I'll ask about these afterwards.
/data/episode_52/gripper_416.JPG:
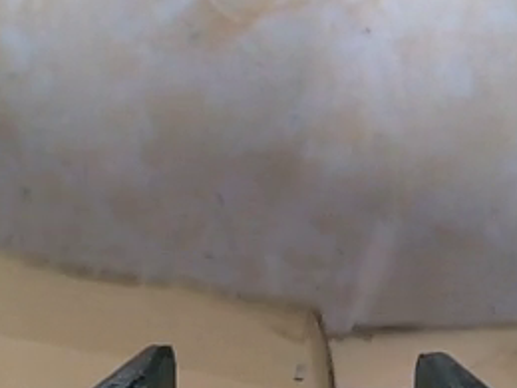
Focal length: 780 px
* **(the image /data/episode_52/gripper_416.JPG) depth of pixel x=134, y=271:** 413 millimetres.
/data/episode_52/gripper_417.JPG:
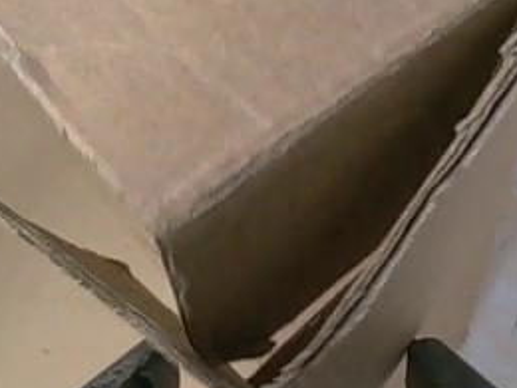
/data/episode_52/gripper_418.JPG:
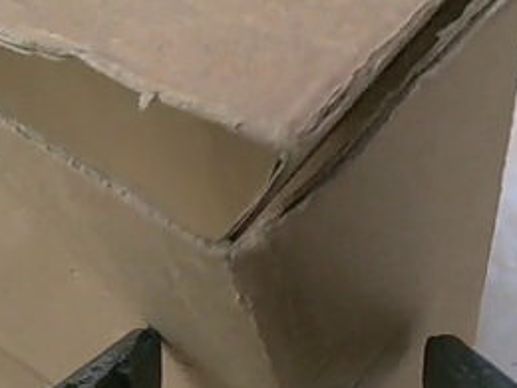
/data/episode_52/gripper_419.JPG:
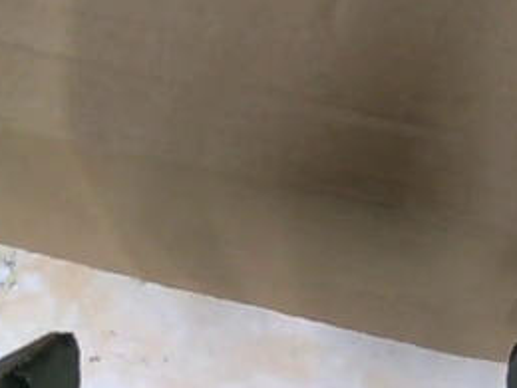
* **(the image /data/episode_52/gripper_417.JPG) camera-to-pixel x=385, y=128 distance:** 95 millimetres.
